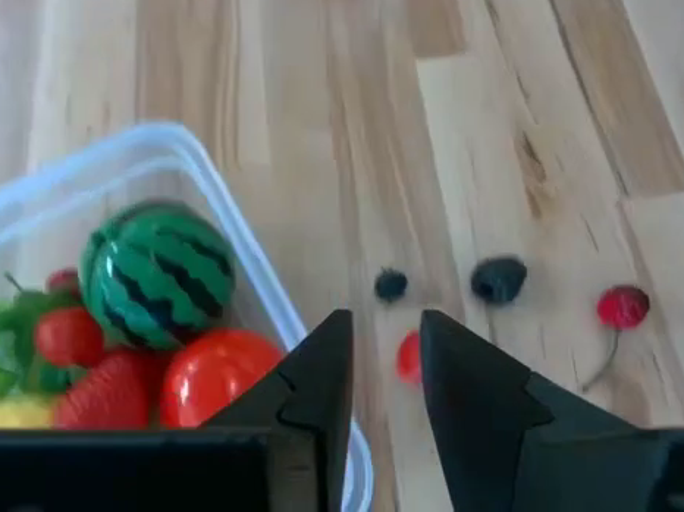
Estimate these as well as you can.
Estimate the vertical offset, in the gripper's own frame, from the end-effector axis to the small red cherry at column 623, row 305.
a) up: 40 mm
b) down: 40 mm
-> b)
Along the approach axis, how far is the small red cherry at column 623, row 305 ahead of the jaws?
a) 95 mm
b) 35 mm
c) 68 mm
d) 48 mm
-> a)
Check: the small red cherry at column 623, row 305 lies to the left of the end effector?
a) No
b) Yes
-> a)
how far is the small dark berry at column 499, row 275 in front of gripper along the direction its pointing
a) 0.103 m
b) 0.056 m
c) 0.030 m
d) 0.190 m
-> a)
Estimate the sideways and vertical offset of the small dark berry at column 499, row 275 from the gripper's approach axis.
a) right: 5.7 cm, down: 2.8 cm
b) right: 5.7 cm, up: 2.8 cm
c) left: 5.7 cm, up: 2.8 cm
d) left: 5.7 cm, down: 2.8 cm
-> a)
